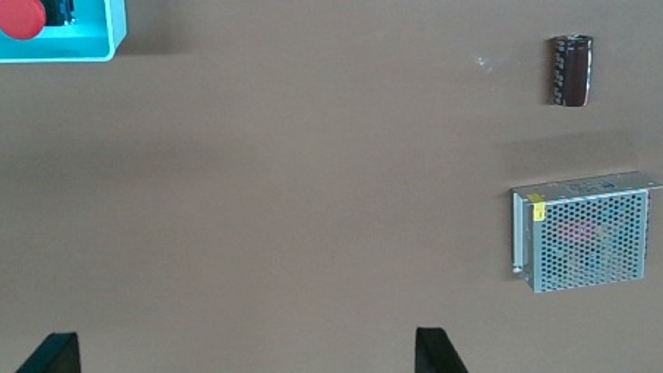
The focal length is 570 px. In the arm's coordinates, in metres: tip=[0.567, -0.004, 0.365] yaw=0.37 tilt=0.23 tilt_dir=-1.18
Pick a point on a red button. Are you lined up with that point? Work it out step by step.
Red button: at (21, 16)
Where the gripper would land: (273, 71)
Gap right in the picture: about -0.184 m
Gap up in the picture: about 0.064 m
Picture right, in the arm's axes = (cos(yaw), sin(yaw)) = (cos(0.37), sin(0.37)) = (0.932, 0.362)
Picture up, in the arm's axes = (-sin(yaw), cos(yaw)) = (-0.362, 0.932)
Move = gap right * picture right + gap up * picture up = -0.184 * (0.932, 0.362) + 0.064 * (-0.362, 0.932) = (-0.195, -0.007) m
Goal = tip + move = (0.567, -0.004) + (-0.195, -0.007) = (0.372, -0.011) m
Distance to move = sqrt((-0.195)^2 + (-0.007)^2) = 0.195 m
Lined up (within 0.02 m)? 0.195 >= 0.02, so no
